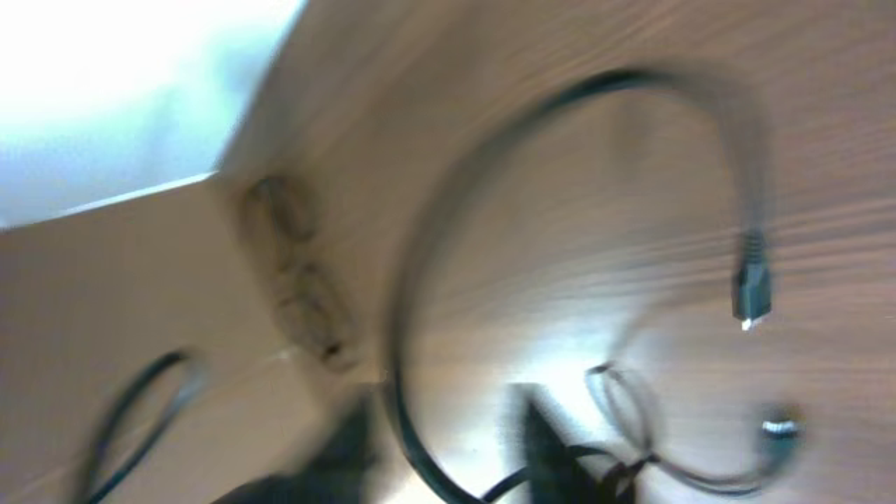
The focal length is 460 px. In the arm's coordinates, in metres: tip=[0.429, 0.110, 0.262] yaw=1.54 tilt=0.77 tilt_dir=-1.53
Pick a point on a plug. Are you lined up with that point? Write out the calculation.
Plug: pixel (751, 286)
Spot straight below the gripper: (763, 159)
Error right in the image: about 0.016 m (measured in the arm's xy plane; from this camera angle, the point appears left of the landing spot)
Error up in the image: about -0.082 m
Image right, in the arm's axes = (cos(yaw), sin(yaw)) = (cos(1.54), sin(1.54)) = (0.031, 1.000)
Image up, in the arm's axes = (-sin(yaw), cos(yaw)) = (-1.000, 0.031)
Move = error right * image right + error up * image up = 0.016 * (0.031, 1.000) + (-0.082) * (-1.000, 0.031) = (0.082, 0.013) m
Target = tip + move = (0.429, 0.110) + (0.082, 0.013) = (0.511, 0.123) m
Distance to move = sqrt(0.082^2 + 0.013^2) = 0.083 m
Lined up (within 0.02 m)? 0.083 >= 0.02, so no
